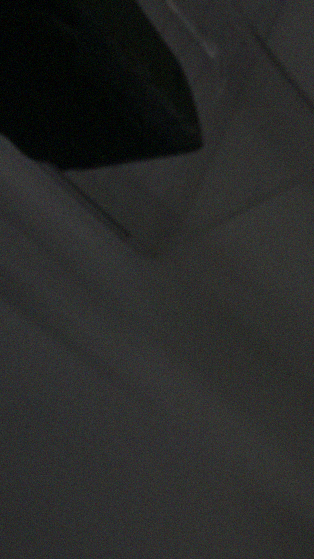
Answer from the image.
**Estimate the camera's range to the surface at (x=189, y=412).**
About 7.4 inches.

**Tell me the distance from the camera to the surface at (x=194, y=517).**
About 6.9 inches.

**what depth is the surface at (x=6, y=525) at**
About 5.4 inches.

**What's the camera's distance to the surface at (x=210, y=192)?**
About 6.6 inches.

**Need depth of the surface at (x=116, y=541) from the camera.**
About 6.1 inches.

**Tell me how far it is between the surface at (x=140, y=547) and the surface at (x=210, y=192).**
About 4.1 inches.

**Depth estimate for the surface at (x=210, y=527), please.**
About 7.0 inches.

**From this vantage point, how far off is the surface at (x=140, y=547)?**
About 6.3 inches.

